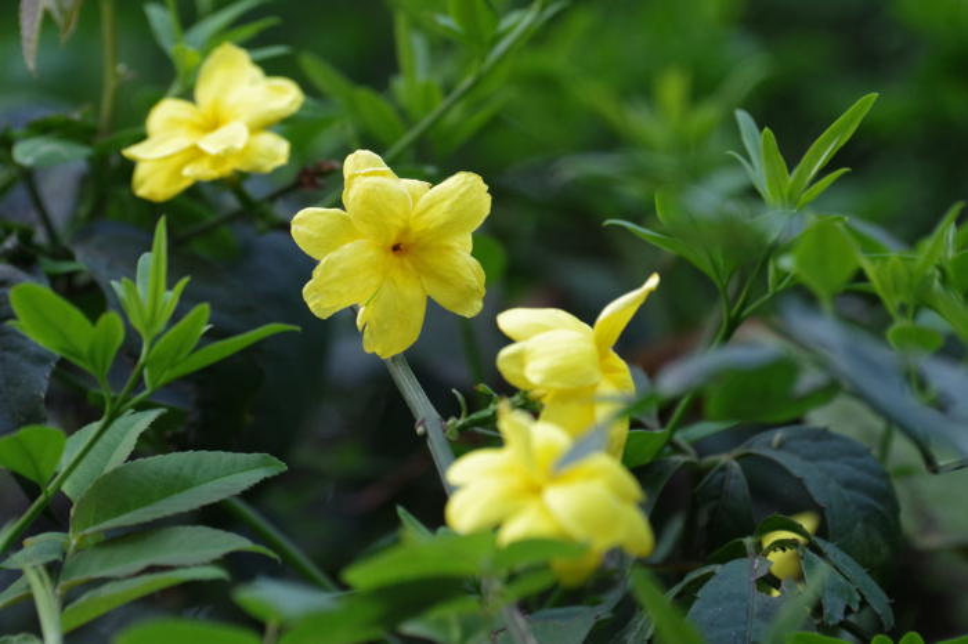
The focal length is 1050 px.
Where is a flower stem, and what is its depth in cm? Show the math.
Pixel: (423, 415)
Opposite edges: (394, 355), (452, 491)
Span in pixels = sqrt((452 - 394)^2 + (491 - 355)^2) = 148 px
Real span: about 2.8 cm
Depth = focal length * real span / span in pixels = 1050 * 2.8 / 148 = 19.9 cm
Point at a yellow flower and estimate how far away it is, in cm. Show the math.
Pixel: (394, 250)
Opposite edges: (303, 295), (488, 206)
Span in pixels = sqrt((488 - 303)^2 + (295 - 206)^2) = 205 px
Real span: about 4.3 cm
Depth = focal length * real span / span in pixels = 1050 * 4.3 / 205 = 22.0 cm
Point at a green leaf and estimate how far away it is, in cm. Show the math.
Pixel: (154, 553)
Opposite edges: (62, 570), (273, 553)
Span in pixels = sqrt((273 - 62)^2 + (570 - 553)^2) = 212 px
Real span: about 3.9 cm
Depth = focal length * real span / span in pixels = 1050 * 3.9 / 212 = 19.3 cm
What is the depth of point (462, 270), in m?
0.222
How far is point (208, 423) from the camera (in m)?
0.262
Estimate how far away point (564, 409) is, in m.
0.190
